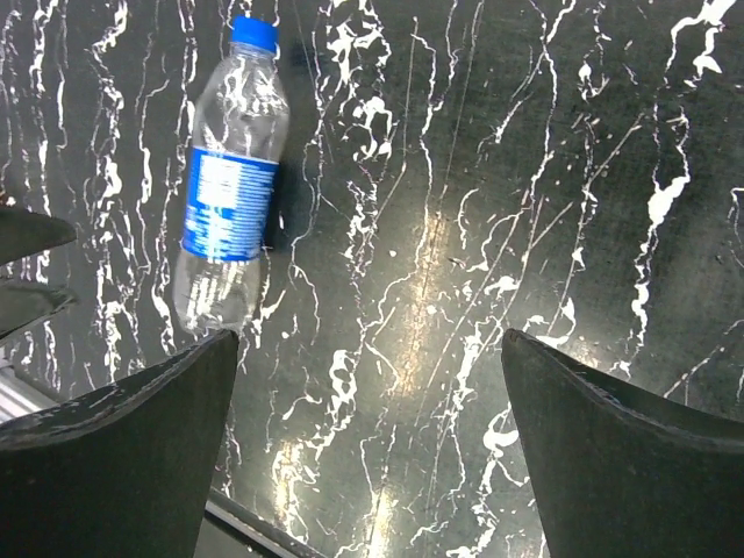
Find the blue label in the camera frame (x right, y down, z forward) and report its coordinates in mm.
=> (-104, -69, 320)
